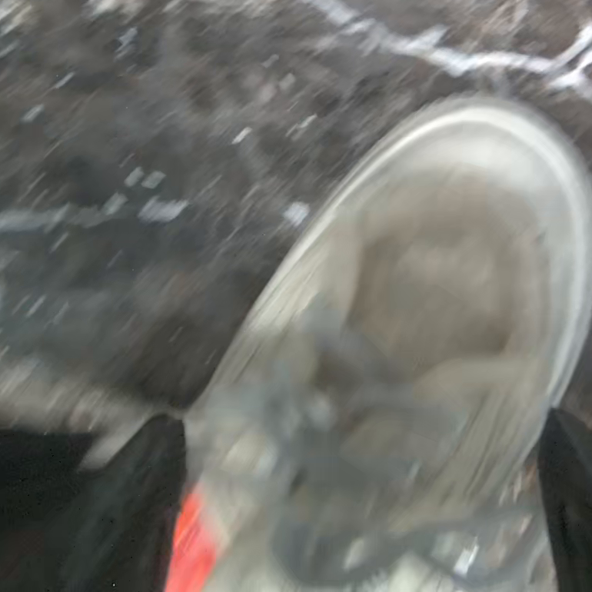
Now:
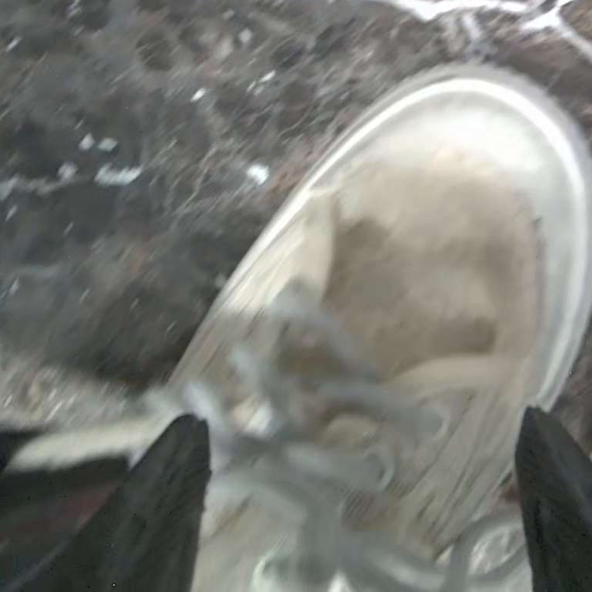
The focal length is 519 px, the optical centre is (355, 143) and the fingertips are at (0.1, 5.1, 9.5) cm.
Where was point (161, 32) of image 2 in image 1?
[206, 75]
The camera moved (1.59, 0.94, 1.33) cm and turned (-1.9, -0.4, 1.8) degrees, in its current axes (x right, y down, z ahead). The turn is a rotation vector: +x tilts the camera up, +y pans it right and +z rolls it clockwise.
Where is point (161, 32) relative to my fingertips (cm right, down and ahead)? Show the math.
Match in image 1: (206, 75)
Lens distortion: small
With the camera's turn undone = (206, 75) rotated by (1.9, 0.4, -1.8) degrees = (207, 62)
Shift in x = 207 − 161 = 46 px
Pixels from centre = 207 − 355 = -148 px
Depth = (focal length × move right − pixels from centre × move ahead) / shift = (519 × 1.59 − (-148) × 1.33) / 46 = (825.21 − (-196.84)) / 46 = 1022.05 / 46 = 22.2 cm
Right of the camera ≈ -8.3 cm
Down from the camera ≈ -4.4 cm
From the fingertips = (right, down, depth) − fingertips = (-8.3, -4.4, 22.2) − (0.1, 5.1, 9.5) = (-8.4, -9.5, 12.7) cm
If I closed now, would that point be between the fingertips? no
